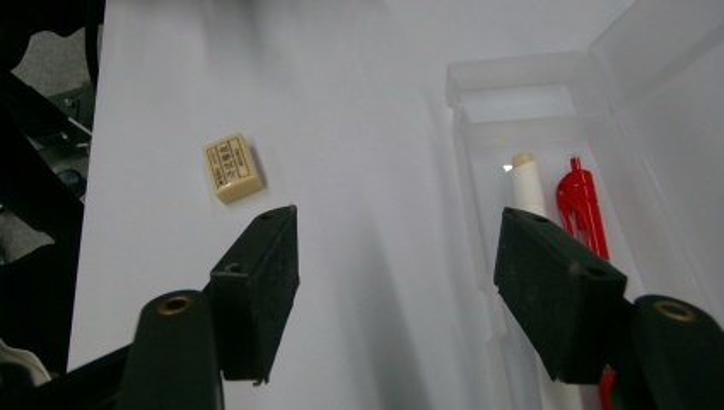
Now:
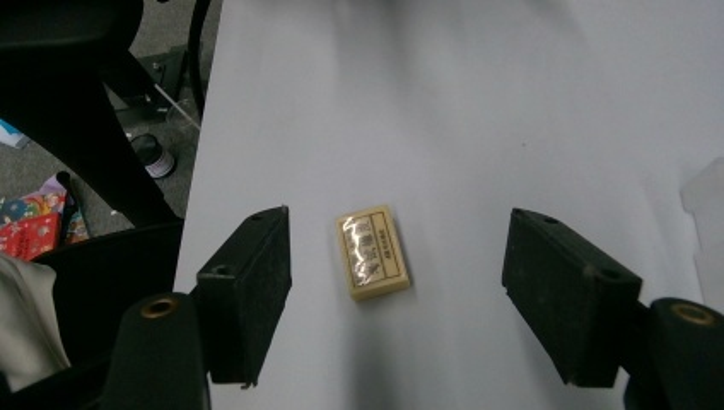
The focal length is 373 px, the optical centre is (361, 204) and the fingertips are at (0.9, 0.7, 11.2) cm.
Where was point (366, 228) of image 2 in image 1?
[225, 150]
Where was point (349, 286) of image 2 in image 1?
[215, 189]
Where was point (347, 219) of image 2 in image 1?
[211, 146]
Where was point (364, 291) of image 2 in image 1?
[225, 190]
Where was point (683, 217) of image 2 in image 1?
[447, 112]
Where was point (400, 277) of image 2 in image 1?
[250, 176]
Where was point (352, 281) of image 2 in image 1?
[217, 185]
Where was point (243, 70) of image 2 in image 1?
[128, 61]
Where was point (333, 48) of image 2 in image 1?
[203, 38]
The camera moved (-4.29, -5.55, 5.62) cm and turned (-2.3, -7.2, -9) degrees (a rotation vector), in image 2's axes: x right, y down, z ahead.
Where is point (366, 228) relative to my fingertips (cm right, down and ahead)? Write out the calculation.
Match in image 1: (225, 150)
Lens distortion: small
Corrected for the turn = (225, 150) rotated by (2.3, 7.2, 9) degrees = (286, 120)
Parallax in y = 120 − 228 = -108 px
Pixels from centre = 120 − 204 = -84 px
Depth = (focal length × move down − pixels from centre × move ahead) / parallax = (373 × (-5.55) − (-84) × 5.62) / (-108) = (-2070.15 − (-472.08)) / (-108) = -1598.07 / (-108) = 14.8 cm
Right of the camera = (x − centre x) × depth / focal length = (366 − 361) × 14.8 / 373 = 0.2 cm
Down from the camera = (y − centre y) × depth / focal length = (228 − 204) × 14.8 / 373 = 1.0 cm
Offset = (right, down, depth) − fingertips = (0.2, 1.0, 14.8) − (0.9, 0.7, 11.2) = (-0.7, 0.3, 3.6) cm
Would closing now pinch that exact spot? no
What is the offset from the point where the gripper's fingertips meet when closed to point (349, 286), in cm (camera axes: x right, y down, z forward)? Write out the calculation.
Match in image 1: (215, 189)
Lens distortion: small
Corrected for the turn = (215, 189) rotated by (2.3, 7.2, 9) degrees = (271, 157)
Parallax in y = 157 − 286 = -129 px
Pixels from centre = 157 − 204 = -47 px
Depth = (focal length × move down − pixels from centre × move ahead) / parallax = (373 × (-5.55) − (-47) × 5.62) / (-129) = (-2070.15 − (-264.14)) / (-129) = -1806.01 / (-129) = 14.0 cm
Right of the camera = (x − centre x) × depth / focal length = (349 − 361) × 14.0 / 373 = -0.5 cm
Down from the camera = (y − centre y) × depth / focal length = (286 − 204) × 14.0 / 373 = 3.1 cm
Offset = (right, down, depth) − fingertips = (-0.5, 3.1, 14.0) − (0.9, 0.7, 11.2) = (-1.4, 2.4, 2.8) cm
Would closing now pinch that exact spot? no
